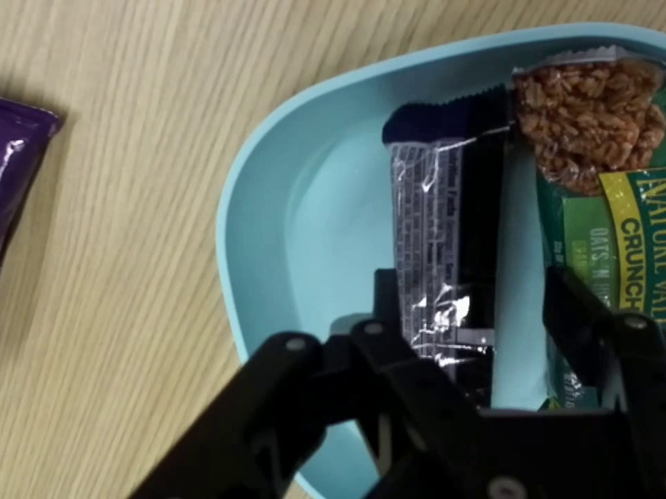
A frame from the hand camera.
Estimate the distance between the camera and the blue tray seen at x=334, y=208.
Looks like 203 millimetres.
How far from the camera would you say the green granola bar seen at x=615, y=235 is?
Estimated at 153 millimetres.
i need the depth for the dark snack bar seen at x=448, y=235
Around 169 millimetres.
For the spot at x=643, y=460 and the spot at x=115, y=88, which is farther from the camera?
The spot at x=115, y=88 lies farther out.
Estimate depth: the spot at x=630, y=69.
Maybe 147 millimetres.
